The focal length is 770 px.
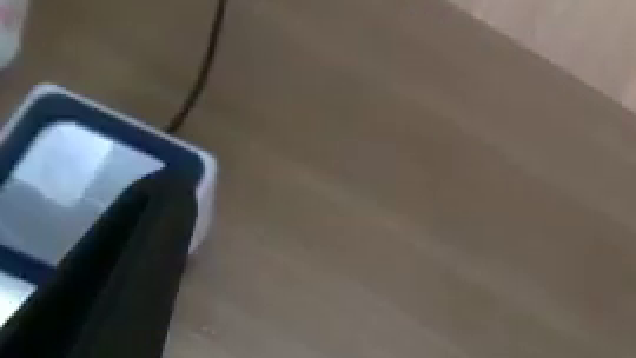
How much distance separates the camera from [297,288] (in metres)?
0.413

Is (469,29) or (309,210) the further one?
(469,29)

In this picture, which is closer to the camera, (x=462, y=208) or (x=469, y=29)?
(x=462, y=208)

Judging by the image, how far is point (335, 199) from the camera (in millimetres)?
455

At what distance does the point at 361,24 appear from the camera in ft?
1.822

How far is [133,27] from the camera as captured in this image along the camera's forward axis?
497mm

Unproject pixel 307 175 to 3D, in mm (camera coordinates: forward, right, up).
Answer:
(459, -5, 2)

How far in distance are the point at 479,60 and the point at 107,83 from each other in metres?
0.261

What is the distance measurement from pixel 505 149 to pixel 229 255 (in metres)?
0.210

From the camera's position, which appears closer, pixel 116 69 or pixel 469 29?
pixel 116 69

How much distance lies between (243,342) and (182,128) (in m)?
0.136

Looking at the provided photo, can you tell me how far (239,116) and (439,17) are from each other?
19.5 centimetres

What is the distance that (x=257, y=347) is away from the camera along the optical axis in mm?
387

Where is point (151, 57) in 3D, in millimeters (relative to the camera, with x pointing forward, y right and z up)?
(486, -97, 72)

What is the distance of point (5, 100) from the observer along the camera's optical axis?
0.442 m

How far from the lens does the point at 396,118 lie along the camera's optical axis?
0.507 m

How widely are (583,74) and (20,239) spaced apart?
0.427 m

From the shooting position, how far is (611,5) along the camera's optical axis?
0.537 m

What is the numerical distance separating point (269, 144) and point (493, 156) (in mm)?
151

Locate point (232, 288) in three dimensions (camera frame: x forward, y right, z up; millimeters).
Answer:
(403, -43, -56)

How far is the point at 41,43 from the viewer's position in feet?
1.551
